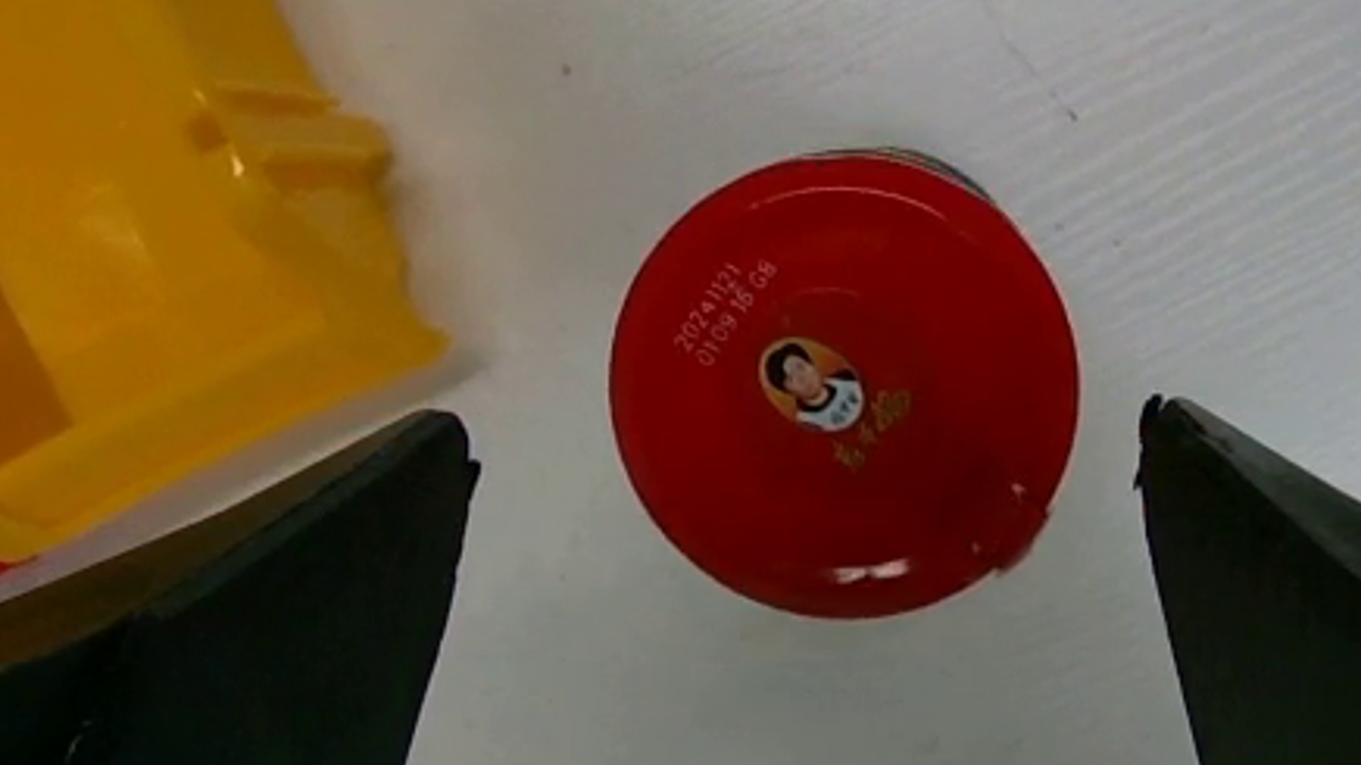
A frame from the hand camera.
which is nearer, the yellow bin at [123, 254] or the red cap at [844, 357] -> The red cap is nearer.
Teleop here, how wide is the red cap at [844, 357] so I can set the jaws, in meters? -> 0.064 m wide.
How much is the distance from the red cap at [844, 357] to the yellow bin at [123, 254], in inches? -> Looks like 9.2 in.
